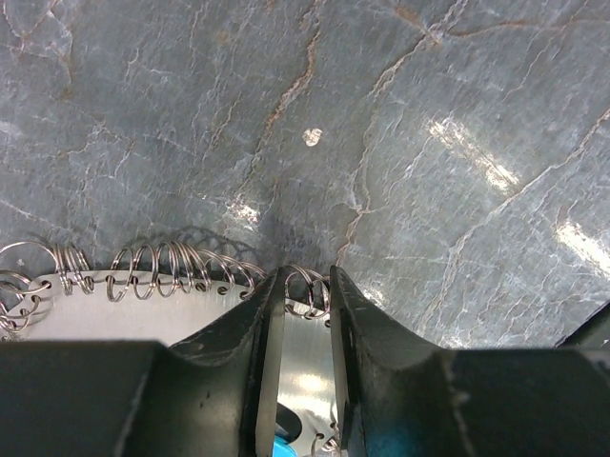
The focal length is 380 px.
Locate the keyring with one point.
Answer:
(307, 290)

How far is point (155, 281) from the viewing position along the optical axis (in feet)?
0.53

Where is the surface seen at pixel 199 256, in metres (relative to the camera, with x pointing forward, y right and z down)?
(0.158, -0.047, 0.011)

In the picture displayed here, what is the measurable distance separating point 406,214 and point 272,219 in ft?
0.18

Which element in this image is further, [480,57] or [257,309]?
[480,57]

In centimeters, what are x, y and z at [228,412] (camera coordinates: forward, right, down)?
(6.0, -1.3, 3.0)

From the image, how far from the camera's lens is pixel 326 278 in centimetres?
16.2

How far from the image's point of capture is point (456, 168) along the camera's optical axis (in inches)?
5.78

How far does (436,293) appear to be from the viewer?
0.16 meters

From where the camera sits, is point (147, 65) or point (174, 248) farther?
point (174, 248)

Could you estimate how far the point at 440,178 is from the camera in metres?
0.15

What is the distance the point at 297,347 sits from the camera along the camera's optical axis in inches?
6.77

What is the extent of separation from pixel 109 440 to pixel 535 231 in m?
0.17

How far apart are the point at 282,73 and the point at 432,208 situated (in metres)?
0.08

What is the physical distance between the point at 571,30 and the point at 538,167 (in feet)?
0.16

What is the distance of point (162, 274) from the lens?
0.16 meters

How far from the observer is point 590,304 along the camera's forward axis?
0.17 meters

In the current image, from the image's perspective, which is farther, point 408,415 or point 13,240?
point 13,240
